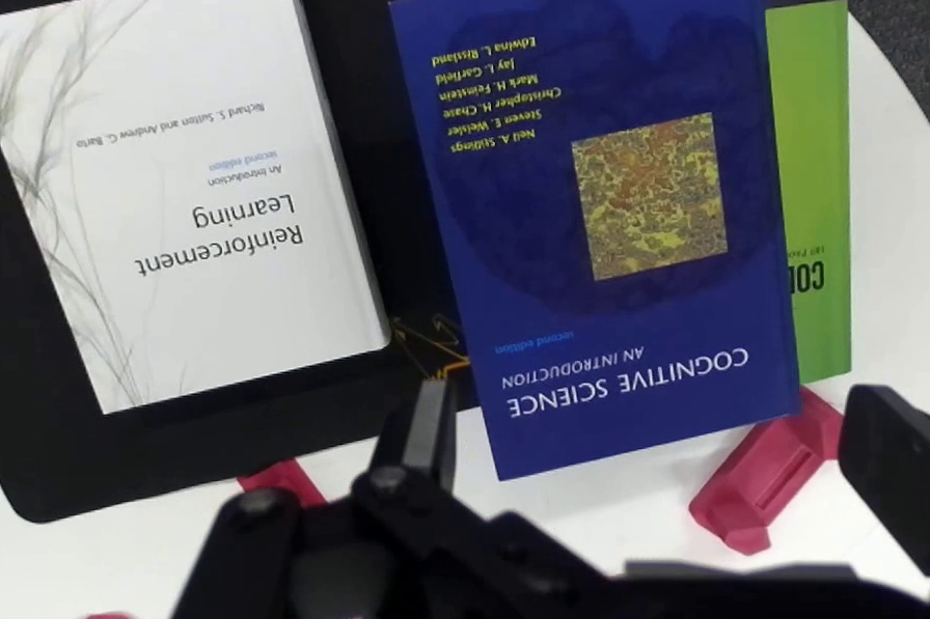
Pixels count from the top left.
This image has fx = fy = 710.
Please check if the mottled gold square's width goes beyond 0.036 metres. Yep.
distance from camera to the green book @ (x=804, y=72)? 0.406 metres.
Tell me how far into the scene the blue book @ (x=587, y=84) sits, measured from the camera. 0.359 metres.
